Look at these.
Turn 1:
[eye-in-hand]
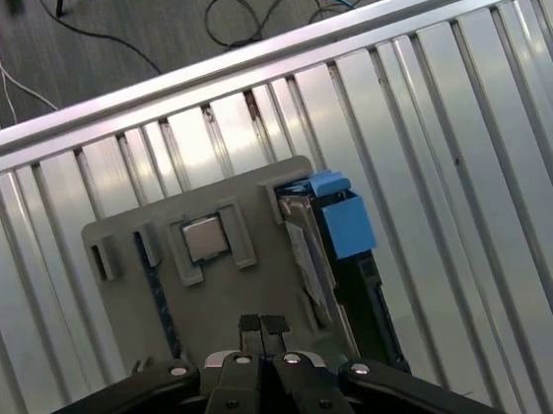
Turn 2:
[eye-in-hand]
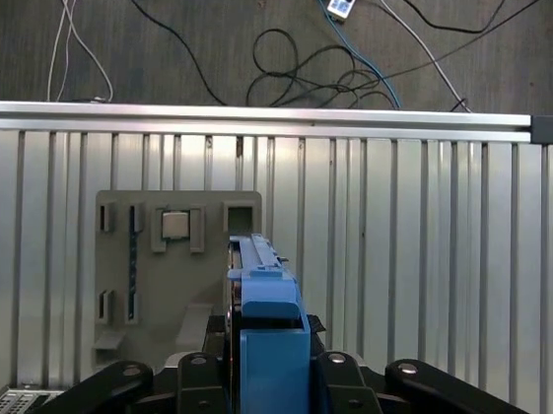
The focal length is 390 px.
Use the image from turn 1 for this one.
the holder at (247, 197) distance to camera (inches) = 13.3
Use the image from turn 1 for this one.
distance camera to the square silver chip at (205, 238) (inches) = 12.9
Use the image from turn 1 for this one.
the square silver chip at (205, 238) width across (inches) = 1.3
